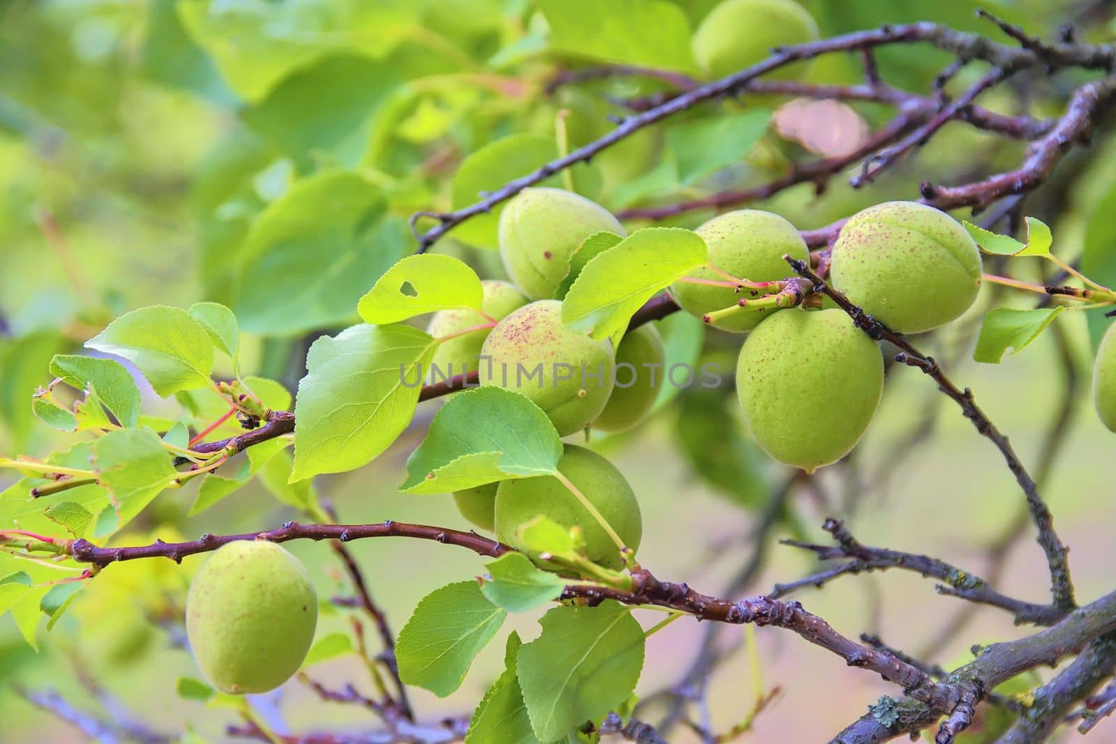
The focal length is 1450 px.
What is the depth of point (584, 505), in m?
0.364
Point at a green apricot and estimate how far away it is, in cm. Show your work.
Location: (808, 386)
Edges: (801, 468), (816, 310)
Size in pixels = √((816 - 801)² + (468 - 310)²) = 159 px
Actual size ≈ 3.9 cm
Depth = focal length · actual size / size in pixels = 1450 · 3.9 / 159 = 35.6 cm
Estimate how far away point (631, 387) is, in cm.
40.3
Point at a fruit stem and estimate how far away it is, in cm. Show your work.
Location: (750, 306)
Edges: (703, 317), (792, 298)
Size in pixels = √((792 - 703)² + (317 - 298)²) = 91 px
Actual size ≈ 2.3 cm
Depth = focal length · actual size / size in pixels = 1450 · 2.3 / 91 = 36.6 cm
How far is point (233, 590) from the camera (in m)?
0.372
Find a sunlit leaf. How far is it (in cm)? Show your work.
Location: (483, 443)
Edges: (407, 465), (552, 424)
Size in pixels = √((552 - 407)² + (465 - 424)²) = 151 px
Actual size ≈ 3.8 cm
Depth = focal length · actual size / size in pixels = 1450 · 3.8 / 151 = 36.5 cm
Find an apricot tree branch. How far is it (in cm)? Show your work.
Location: (980, 424)
Edges: (789, 256), (1074, 604)
Size in pixels = √((1074 - 789)² + (604 - 256)²) = 450 px
Actual size ≈ 12.1 cm
Depth = focal length · actual size / size in pixels = 1450 · 12.1 / 450 = 39.0 cm
